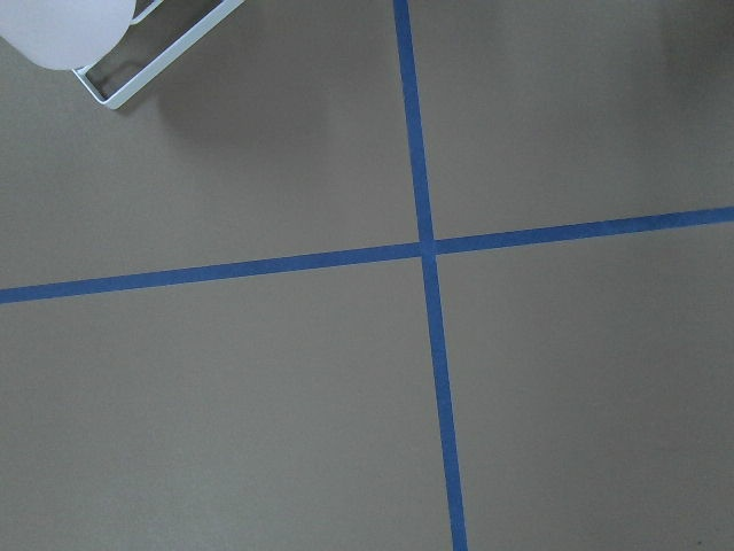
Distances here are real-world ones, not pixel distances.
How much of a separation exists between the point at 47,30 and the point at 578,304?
34.5 cm

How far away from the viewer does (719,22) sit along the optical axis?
348mm

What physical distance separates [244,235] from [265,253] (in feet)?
0.061

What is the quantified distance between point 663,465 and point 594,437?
1.96 inches

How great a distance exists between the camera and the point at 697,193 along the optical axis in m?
0.353

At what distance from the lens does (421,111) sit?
1.182 ft

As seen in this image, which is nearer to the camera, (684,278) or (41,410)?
(684,278)

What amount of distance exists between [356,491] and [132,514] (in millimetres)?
161

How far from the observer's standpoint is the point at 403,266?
0.364 metres

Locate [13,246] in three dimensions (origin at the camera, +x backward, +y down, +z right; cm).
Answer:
(-37.7, -2.3, -25.1)

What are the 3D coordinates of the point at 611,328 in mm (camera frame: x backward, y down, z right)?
(-359, 34, 164)

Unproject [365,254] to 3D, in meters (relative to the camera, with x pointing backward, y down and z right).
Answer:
(-0.365, -0.017, -0.002)

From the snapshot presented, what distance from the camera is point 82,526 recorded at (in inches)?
15.03

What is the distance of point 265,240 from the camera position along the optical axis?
0.368m

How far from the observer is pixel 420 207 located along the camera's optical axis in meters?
0.362

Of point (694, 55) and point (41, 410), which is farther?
point (41, 410)

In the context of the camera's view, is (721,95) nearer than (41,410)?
Yes

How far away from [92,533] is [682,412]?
0.421 m

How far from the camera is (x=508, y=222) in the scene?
36.0 centimetres

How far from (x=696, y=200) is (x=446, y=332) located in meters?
0.187

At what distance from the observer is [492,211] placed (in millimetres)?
360
